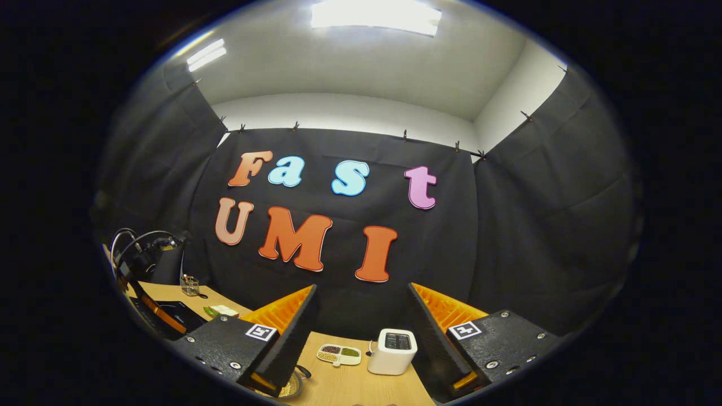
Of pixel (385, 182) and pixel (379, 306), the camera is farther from pixel (385, 182).
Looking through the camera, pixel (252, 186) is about 0.879 meters away.
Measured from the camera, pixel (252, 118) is 1.683 meters away.
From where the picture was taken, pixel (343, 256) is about 0.761 meters away.
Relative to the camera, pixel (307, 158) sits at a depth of 0.899 meters.
